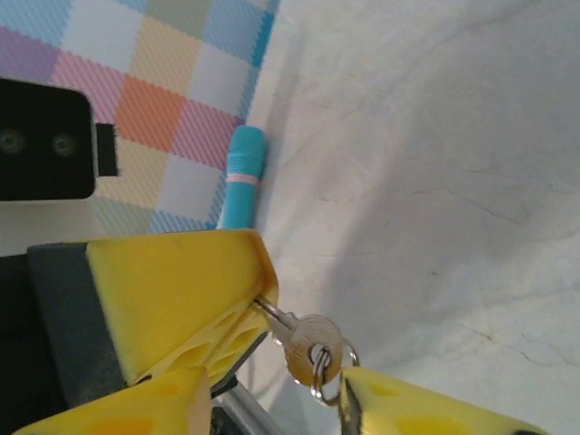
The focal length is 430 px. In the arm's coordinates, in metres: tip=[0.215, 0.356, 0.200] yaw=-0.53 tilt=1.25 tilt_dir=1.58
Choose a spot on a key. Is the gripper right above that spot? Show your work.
Key: pixel (307, 348)
Spot straight below the gripper: (291, 391)
Error right in the image ≈ 0.007 m
Error up in the image ≈ 0.008 m
Image right, in the arm's axes = (cos(yaw), sin(yaw)) = (cos(-0.53), sin(-0.53)) = (0.863, -0.506)
Image up, in the arm's axes = (-sin(yaw), cos(yaw)) = (0.506, 0.863)
Move = error right × image right + error up × image up = 0.007 × (0.863, -0.506) + 0.008 × (0.506, 0.863) = (0.010, 0.003) m
New position = tip + move = (0.215, 0.356) + (0.010, 0.003) = (0.225, 0.359) m
Distance to move = √(0.010² + 0.003²) = 0.010 m
Lined up (within 0.02 m)? 0.010 < 0.02, so yes
